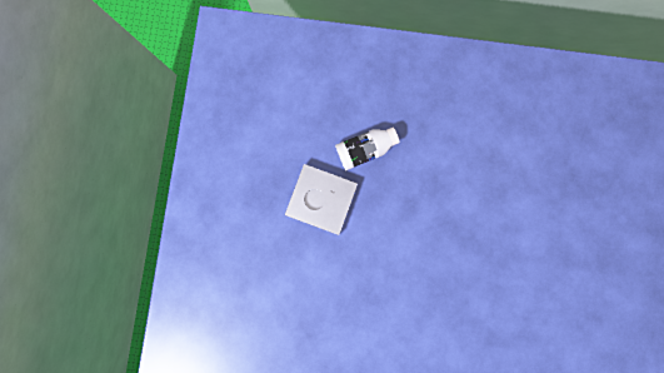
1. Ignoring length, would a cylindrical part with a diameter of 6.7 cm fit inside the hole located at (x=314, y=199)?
Nope
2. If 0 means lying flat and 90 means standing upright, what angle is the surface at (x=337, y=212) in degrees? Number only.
0
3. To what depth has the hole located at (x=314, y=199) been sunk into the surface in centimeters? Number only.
1.0
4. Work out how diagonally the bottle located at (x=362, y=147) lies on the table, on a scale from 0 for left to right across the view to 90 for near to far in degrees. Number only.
22
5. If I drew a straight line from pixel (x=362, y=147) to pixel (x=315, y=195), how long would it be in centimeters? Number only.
11.9
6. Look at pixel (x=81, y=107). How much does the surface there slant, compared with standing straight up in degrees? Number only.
0
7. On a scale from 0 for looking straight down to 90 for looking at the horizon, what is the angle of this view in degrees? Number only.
3
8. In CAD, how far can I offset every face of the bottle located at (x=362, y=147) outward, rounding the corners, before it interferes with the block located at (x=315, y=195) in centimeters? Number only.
1.4
